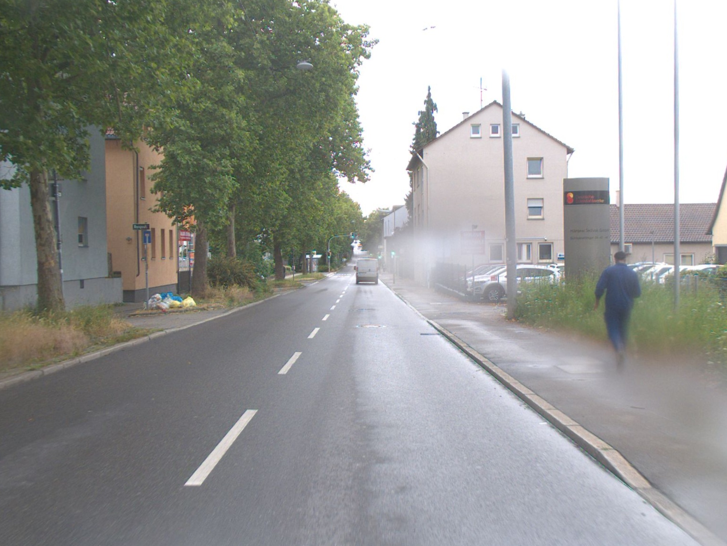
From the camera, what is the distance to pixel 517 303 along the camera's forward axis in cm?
2207

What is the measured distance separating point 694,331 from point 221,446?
25.6 ft

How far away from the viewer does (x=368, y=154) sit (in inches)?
2505

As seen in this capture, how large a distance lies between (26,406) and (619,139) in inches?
529

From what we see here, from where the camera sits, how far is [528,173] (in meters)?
55.4

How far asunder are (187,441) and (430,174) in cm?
4952

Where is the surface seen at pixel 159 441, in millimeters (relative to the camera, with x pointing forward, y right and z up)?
(6989, -1847, -1447)

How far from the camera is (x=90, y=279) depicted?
32.4 m

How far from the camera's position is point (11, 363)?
10981 millimetres

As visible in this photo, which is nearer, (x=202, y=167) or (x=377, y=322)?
(x=377, y=322)

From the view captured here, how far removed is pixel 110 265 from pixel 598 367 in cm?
2771

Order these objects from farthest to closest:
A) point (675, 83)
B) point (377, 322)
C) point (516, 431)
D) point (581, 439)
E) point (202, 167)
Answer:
1. point (202, 167)
2. point (377, 322)
3. point (675, 83)
4. point (516, 431)
5. point (581, 439)

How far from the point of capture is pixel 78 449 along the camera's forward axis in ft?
21.8

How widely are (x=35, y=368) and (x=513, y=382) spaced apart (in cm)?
672

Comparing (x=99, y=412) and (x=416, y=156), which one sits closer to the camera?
(x=99, y=412)

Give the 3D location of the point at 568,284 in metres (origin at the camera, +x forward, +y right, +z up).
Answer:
(19.93, 5.37, -0.29)

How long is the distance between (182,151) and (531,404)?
1754 centimetres

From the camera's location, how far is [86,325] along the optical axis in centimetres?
1440

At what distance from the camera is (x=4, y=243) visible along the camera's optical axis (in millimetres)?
25977

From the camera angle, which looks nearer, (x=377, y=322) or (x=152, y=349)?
(x=152, y=349)

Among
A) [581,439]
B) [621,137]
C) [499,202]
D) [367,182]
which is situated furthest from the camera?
[367,182]

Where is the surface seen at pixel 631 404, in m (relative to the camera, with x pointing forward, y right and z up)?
(8.23, 2.91, -1.36)

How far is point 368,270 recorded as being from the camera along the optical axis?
69.3 meters
